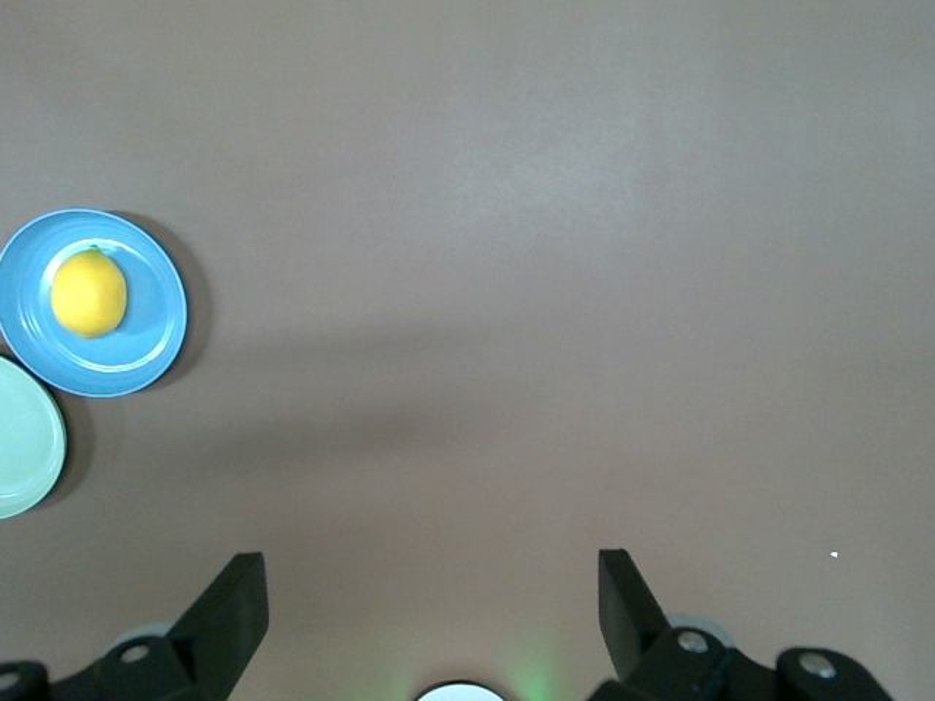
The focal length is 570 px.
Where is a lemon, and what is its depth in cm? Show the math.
Position in the image: (89, 285)
Endpoints: (70, 258), (107, 331)
Span in pixels = √((107 − 70)² + (331 − 258)²) = 82 px
True span ≈ 7.8 cm
Distance = focal length × true span / span in pixels = 570 × 7.8 / 82 = 54.2 cm
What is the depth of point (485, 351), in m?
0.621
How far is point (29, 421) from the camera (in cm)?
61.9
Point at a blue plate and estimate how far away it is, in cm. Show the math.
Position in the image: (114, 364)
Endpoints: (93, 211), (93, 396)
Span in pixels = 396 − 211 = 185 px
True span ≈ 19.6 cm
Distance = focal length × true span / span in pixels = 570 × 19.6 / 185 = 60.4 cm
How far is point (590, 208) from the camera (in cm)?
59.4
